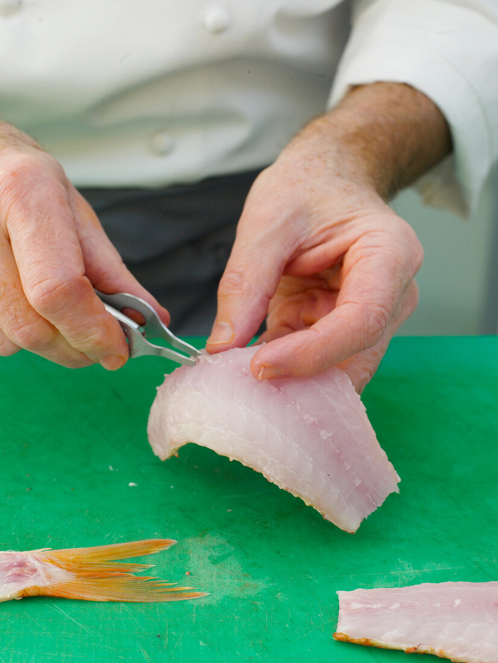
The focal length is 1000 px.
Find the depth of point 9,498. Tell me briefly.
Point 9,498 sits about 497 millimeters away.
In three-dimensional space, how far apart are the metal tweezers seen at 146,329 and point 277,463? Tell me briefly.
About 102 millimeters.
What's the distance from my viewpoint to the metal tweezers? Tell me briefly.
It's about 514 millimeters away.
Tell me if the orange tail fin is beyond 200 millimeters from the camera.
yes
